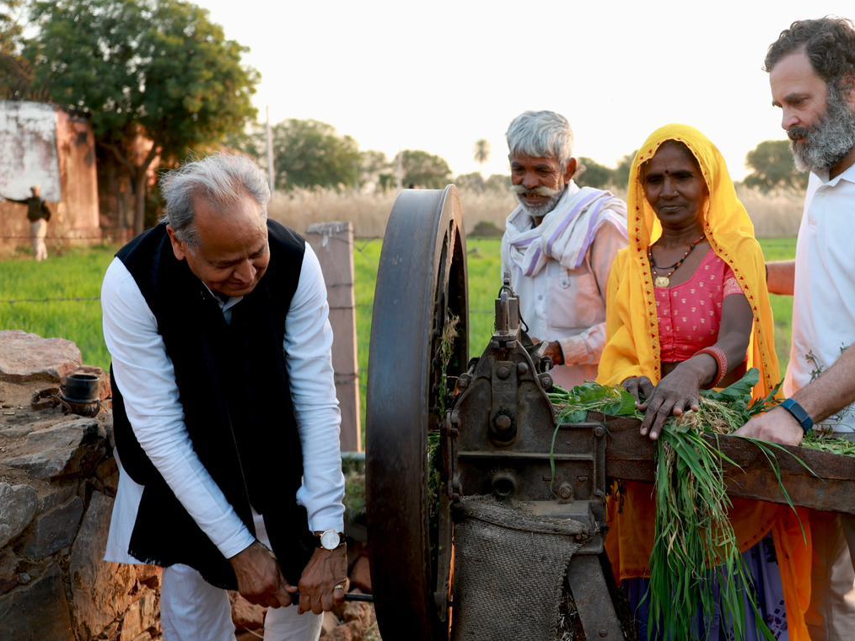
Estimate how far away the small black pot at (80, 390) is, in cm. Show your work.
Edge pixels: (60, 388), (100, 388)
Physical size: about 15.1 cm
Size in pixels = 100 - 60 = 40 px
Focal length: about 950 px
Depth = focal length * physical size / size in pixels = 950 * 15.1 / 40 = 358.6 cm
